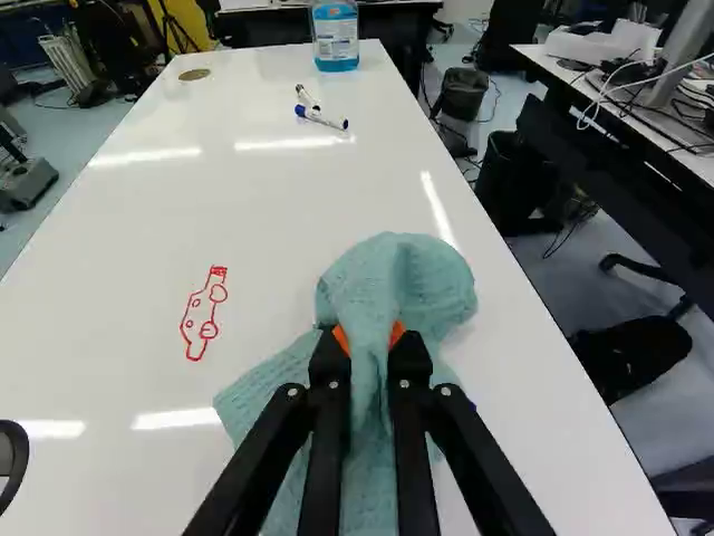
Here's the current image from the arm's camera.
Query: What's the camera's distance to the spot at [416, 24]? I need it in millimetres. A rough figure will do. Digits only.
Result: 1614
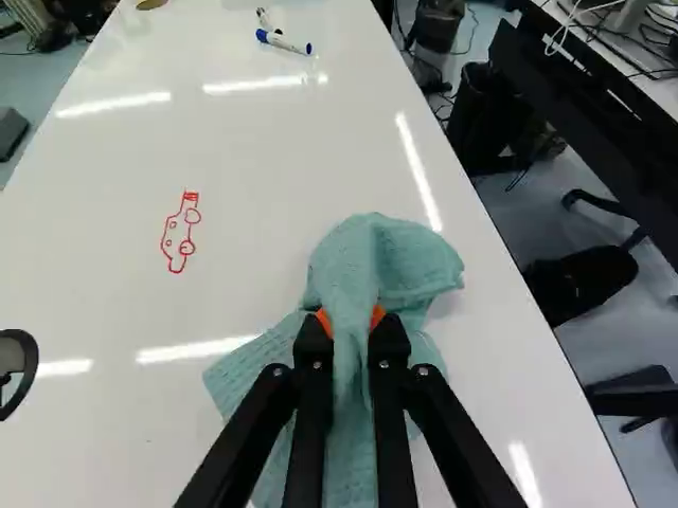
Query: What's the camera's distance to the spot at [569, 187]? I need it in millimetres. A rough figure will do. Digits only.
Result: 1317
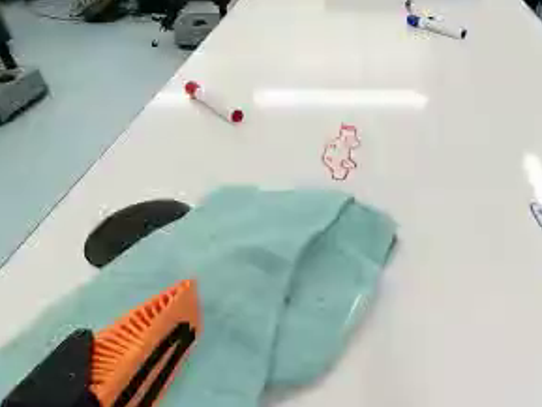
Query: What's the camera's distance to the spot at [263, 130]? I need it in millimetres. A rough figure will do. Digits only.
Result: 526
